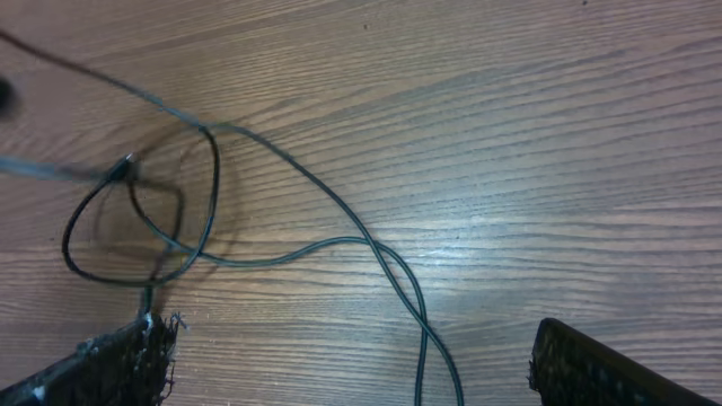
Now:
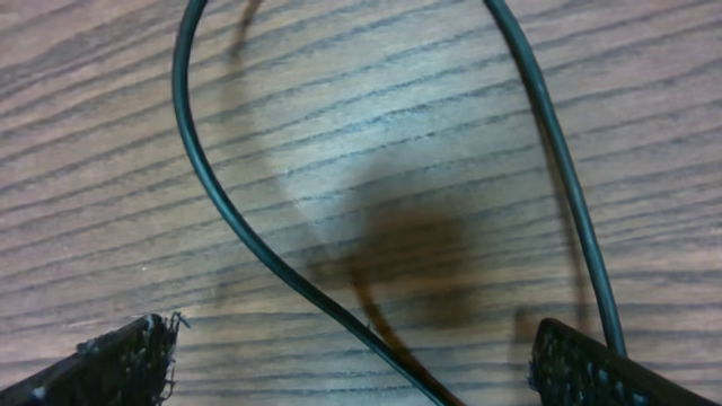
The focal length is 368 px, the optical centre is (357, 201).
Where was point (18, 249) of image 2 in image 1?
[302, 192]
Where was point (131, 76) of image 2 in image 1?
[364, 126]
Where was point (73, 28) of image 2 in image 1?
[343, 106]
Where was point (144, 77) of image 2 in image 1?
[370, 127]
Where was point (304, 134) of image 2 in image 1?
[437, 155]
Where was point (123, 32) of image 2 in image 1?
[364, 109]
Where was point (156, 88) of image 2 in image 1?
[375, 131]
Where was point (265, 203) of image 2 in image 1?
[417, 181]
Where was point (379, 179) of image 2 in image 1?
[468, 176]
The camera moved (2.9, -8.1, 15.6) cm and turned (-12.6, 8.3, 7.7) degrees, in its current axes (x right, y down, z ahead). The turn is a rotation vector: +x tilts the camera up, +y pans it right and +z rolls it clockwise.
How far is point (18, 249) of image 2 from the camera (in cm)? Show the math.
Match in image 1: (302, 192)
Lens distortion: small
With the camera's turn undone = (302, 192) rotated by (12.6, -8.3, -7.7) degrees = (237, 119)
Parallax in x = 237 - 18 = 219 px
Pixels from centre = 237 - 357 = -120 px
Depth = (focal length * move right - pixels from centre * move ahead) / parallax = (368 * 2.9 - (-120) * 15.6) / 219 = (1067.2 - (-1872)) / 219 = 2939.2 / 219 = 13.4 cm
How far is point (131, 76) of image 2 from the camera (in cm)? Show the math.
Match in image 1: (364, 126)
Lens distortion: small
With the camera's turn undone = (364, 126) rotated by (12.6, -8.3, -7.7) degrees = (292, 39)
Parallax in x = 292 - 131 = 161 px
Pixels from centre = 292 - 357 = -65 px
Depth = (focal length * move right - pixels from centre * move ahead) / parallax = (368 * 2.9 - (-65) * 15.6) / 161 = (1067.2 - (-1014)) / 161 = 2081.2 / 161 = 12.9 cm
